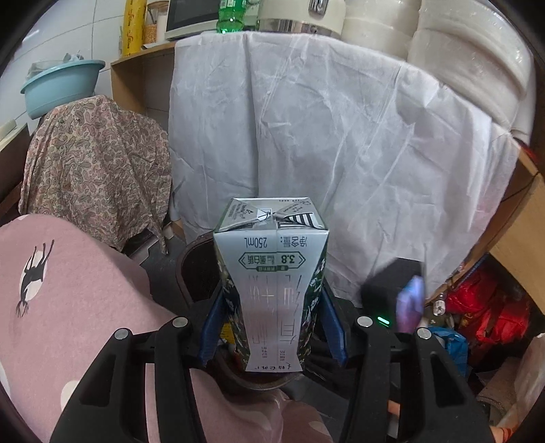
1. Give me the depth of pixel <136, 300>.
It's roughly 14.3cm from the lens.
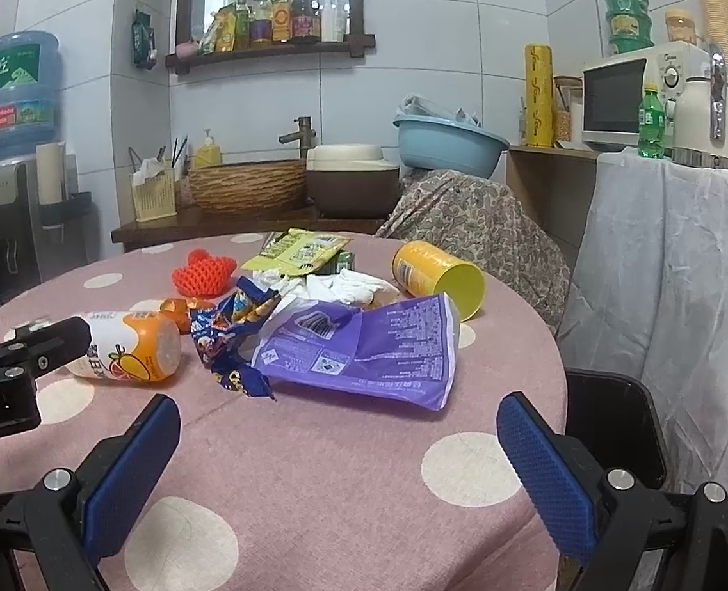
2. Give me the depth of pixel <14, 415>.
It's roughly 8.2cm from the lens.
